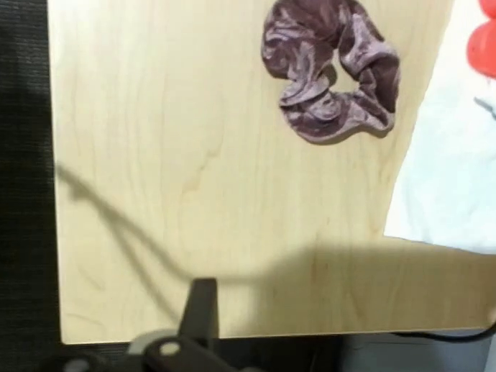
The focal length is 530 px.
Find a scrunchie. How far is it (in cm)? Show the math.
Pixel: (317, 21)
Opposite edges: (272, 74), (395, 52)
Size in the image = sqrt((395 - 272)^2 + (74 - 52)^2) = 125 px
Real size: about 7.9 cm
Distance = focal length * real size / size in the image = 530 * 7.9 / 125 = 33.5 cm
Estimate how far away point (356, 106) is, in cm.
34.7
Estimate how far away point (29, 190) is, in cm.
107.4
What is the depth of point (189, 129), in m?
0.35
